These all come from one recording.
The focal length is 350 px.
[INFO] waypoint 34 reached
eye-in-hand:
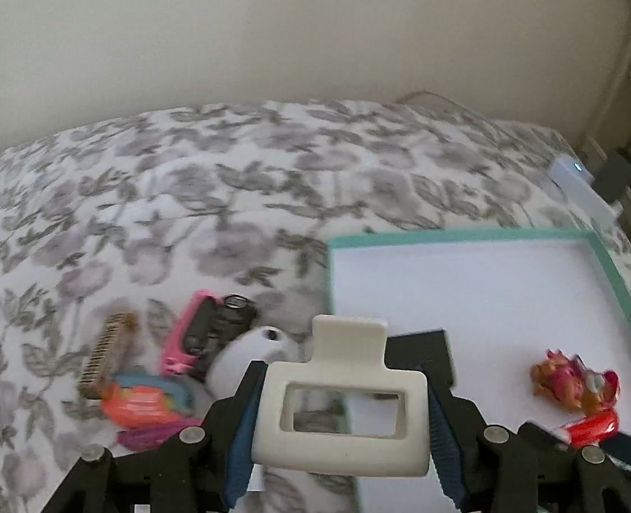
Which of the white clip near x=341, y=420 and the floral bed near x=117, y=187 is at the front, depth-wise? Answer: white clip
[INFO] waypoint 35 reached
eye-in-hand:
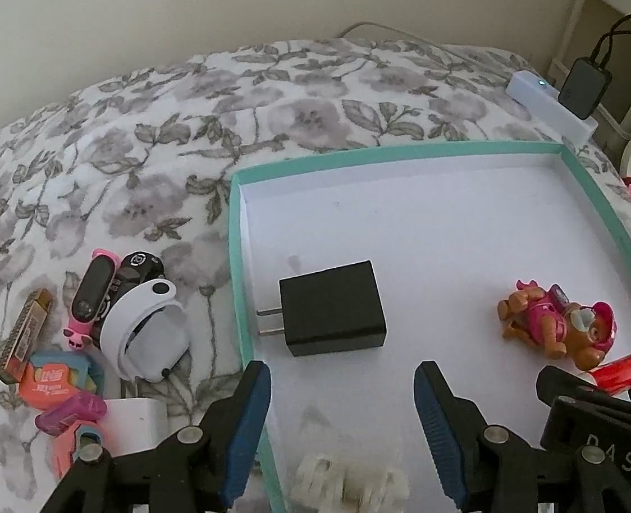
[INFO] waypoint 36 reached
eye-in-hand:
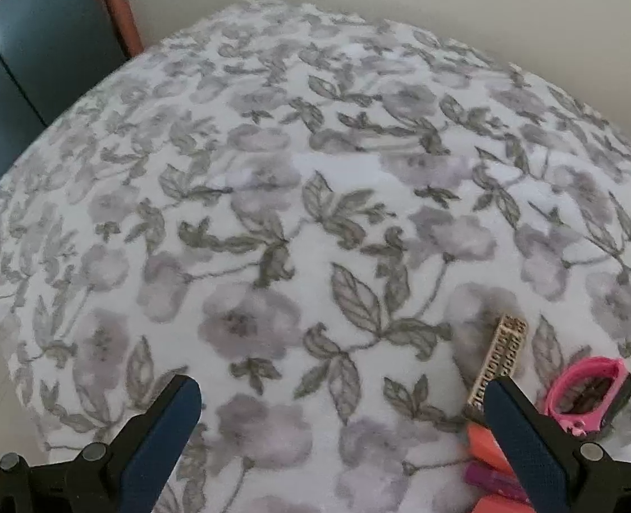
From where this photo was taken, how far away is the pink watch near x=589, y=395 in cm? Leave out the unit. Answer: 16.3
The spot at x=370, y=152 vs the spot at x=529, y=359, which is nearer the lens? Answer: spot at x=529, y=359
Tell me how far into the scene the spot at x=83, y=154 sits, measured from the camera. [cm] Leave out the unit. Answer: 37.7
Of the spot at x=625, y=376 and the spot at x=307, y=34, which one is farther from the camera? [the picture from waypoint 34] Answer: spot at x=307, y=34
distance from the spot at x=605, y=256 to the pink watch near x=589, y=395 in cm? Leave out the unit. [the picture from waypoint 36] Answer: 12.1
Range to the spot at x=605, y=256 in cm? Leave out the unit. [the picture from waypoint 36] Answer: 21.2
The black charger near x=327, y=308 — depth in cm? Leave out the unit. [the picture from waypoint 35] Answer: 17.3
